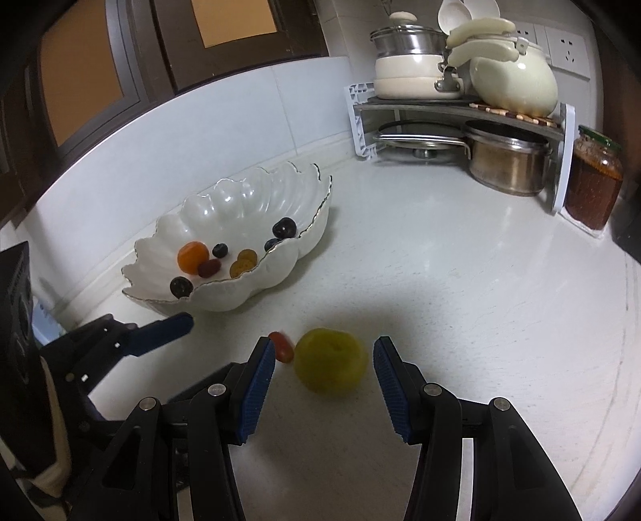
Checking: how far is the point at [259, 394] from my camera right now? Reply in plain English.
Around 0.087 m.
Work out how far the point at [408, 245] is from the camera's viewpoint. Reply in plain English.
Approximately 0.259 m.
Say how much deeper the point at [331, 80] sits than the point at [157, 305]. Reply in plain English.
Looks like 0.224 m.
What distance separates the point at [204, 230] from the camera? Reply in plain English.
0.359 m, roughly.
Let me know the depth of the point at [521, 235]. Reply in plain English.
The camera is 0.228 m from the point at [521, 235].
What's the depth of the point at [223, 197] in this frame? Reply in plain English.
Roughly 0.370 m.
